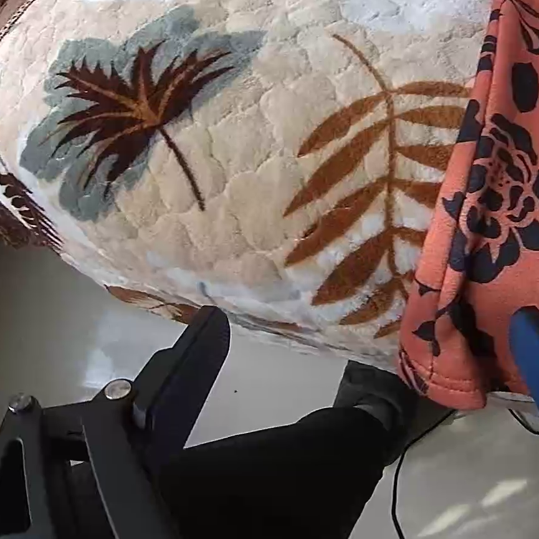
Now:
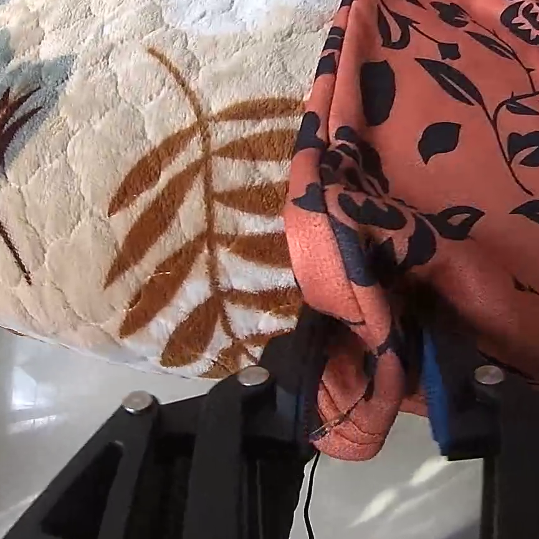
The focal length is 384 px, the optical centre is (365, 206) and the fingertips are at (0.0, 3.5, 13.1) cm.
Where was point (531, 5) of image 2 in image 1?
out of view
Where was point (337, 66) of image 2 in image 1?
[493, 65]
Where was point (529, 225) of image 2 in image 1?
out of view
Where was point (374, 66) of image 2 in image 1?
[522, 66]
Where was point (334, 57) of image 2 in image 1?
[490, 58]
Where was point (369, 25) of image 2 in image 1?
[516, 35]
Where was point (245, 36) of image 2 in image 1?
[415, 34]
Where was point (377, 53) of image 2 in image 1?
[523, 56]
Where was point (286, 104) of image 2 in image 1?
[453, 88]
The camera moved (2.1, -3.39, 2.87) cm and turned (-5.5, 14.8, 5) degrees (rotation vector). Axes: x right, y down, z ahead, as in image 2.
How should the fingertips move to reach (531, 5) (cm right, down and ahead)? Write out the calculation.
In image 1: out of view, so can't triangulate
Estimated depth ~ 19.1 cm
Right of the camera ~ 9.9 cm
Down from the camera ~ -12.0 cm
Offset = (right, down, depth) - fingertips = (9.9, -12.0, 19.1) - (0.0, 3.5, 13.1) = (9.9, -15.5, 6.0) cm
Between the fingers? no
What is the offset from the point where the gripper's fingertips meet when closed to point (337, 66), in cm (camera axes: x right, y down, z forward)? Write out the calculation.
In image 1: (493, 65)
Lens distortion: too large to triangulate
Estimated depth ~ 13.6 cm
Right of the camera ~ -1.1 cm
Down from the camera ~ -5.2 cm
Offset = (right, down, depth) - fingertips = (-1.1, -5.2, 13.6) - (0.0, 3.5, 13.1) = (-1.1, -8.7, 0.5) cm
Between the fingers? no
